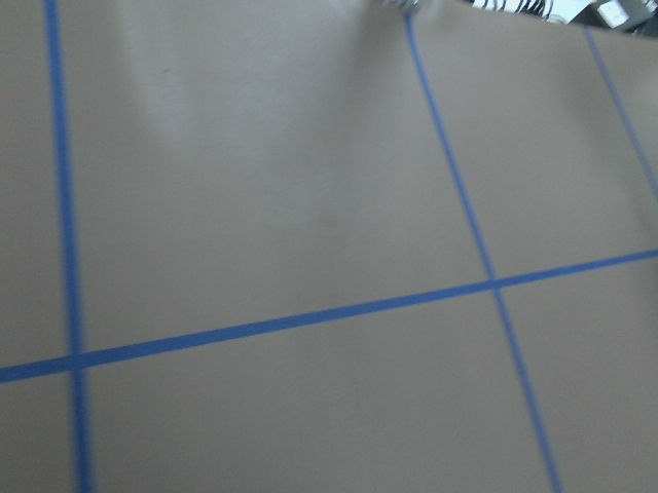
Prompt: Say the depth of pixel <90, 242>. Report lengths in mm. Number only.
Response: 362

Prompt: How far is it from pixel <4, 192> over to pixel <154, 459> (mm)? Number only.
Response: 222

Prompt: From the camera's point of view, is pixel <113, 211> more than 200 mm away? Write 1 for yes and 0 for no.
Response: 1

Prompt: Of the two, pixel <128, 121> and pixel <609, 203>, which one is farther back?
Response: pixel <609, 203>

